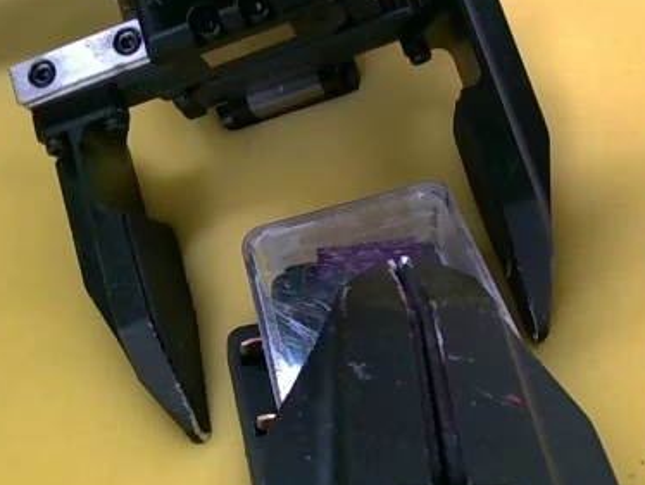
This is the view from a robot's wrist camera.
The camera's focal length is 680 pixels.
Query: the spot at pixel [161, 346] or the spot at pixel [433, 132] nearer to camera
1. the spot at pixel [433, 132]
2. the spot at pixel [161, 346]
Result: 2. the spot at pixel [161, 346]
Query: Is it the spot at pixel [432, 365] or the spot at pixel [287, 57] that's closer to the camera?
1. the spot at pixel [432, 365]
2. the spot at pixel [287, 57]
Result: 1. the spot at pixel [432, 365]
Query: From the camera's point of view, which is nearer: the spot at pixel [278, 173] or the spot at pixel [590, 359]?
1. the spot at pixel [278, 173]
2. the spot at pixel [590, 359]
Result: 2. the spot at pixel [590, 359]
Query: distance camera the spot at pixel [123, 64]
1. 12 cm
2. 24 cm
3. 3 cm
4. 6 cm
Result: 1. 12 cm
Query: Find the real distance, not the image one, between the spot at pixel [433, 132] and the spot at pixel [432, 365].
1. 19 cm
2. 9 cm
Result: 2. 9 cm
